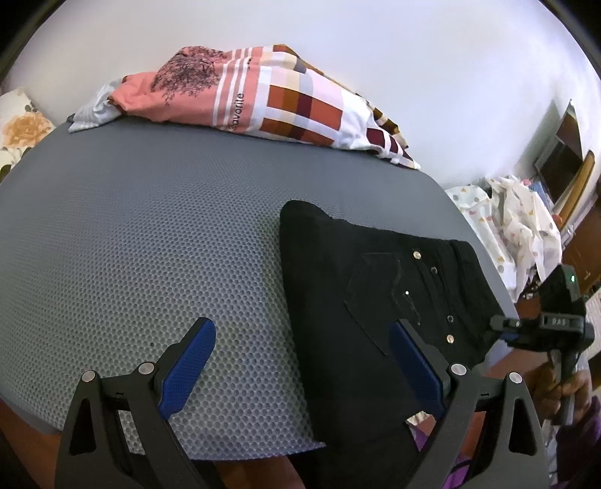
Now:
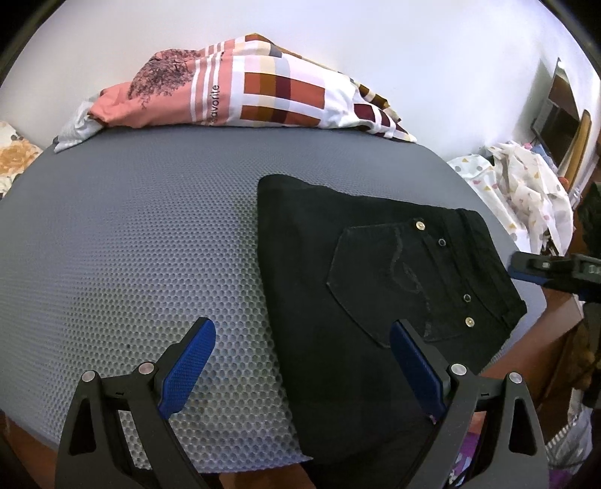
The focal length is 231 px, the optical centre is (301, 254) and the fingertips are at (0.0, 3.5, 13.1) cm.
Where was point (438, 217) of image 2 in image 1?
[433, 248]
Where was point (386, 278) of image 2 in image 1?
[388, 299]
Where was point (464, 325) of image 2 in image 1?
[445, 341]
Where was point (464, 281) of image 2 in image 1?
[450, 305]
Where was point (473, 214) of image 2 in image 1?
[465, 245]
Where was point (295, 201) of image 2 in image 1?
[318, 228]
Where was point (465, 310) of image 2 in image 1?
[448, 329]
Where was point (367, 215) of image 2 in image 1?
[376, 244]
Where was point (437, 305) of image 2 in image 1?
[426, 323]
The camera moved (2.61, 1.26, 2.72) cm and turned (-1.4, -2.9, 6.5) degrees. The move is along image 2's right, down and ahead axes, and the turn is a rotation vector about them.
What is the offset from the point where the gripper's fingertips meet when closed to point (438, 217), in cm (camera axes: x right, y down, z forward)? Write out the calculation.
Match in image 1: (433, 248)
Lens distortion: too large to triangulate
Estimated depth ≈ 22.7 cm
Right of the camera ≈ 15.6 cm
Down from the camera ≈ -4.2 cm
From the fingertips = (right, down, depth) - fingertips = (15.6, -4.2, 22.7) - (0.0, 3.5, 13.1) = (15.6, -7.7, 9.6) cm
Between the fingers? no
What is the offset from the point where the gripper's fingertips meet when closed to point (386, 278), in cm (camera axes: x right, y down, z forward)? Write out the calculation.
Match in image 1: (388, 299)
Lens distortion: too large to triangulate
Estimated depth ≈ 18.1 cm
Right of the camera ≈ 7.0 cm
Down from the camera ≈ 2.0 cm
From the fingertips = (right, down, depth) - fingertips = (7.0, 2.0, 18.1) - (0.0, 3.5, 13.1) = (7.0, -1.5, 5.0) cm
Between the fingers? no
